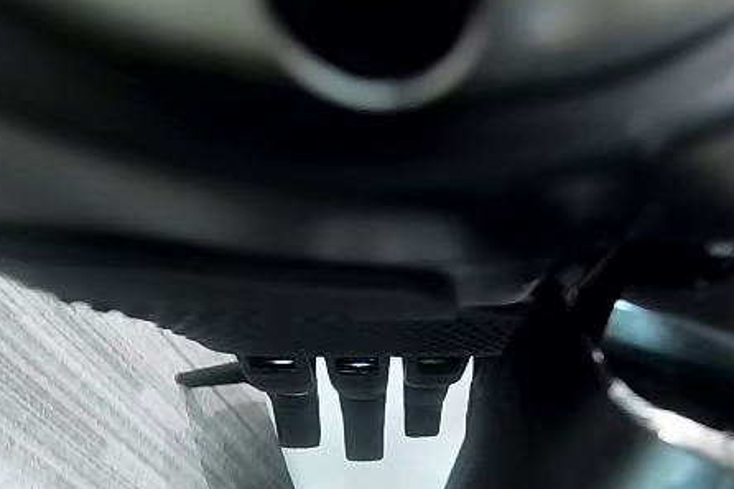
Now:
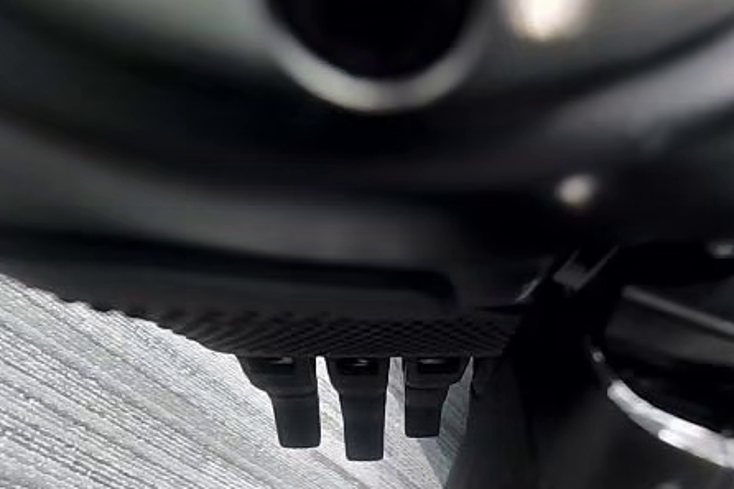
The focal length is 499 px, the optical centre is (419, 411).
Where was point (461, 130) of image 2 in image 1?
on the gripper
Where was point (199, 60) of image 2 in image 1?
on the gripper
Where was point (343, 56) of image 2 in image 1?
on the gripper
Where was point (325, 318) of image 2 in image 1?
on the gripper
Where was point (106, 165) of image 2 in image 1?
on the gripper
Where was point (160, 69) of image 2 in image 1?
on the gripper
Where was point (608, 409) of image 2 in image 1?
on the gripper
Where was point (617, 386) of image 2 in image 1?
on the gripper
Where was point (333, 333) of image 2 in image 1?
on the gripper
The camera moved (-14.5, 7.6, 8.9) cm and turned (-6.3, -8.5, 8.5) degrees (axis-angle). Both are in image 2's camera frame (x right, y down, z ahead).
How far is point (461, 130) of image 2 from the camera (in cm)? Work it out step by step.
Match in image 1: it moves with the camera, so can't triangulate
Depth by eye ≈ 4.6 cm
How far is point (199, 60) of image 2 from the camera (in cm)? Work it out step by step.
Match in image 1: it moves with the camera, so can't triangulate
Depth by eye ≈ 4.1 cm
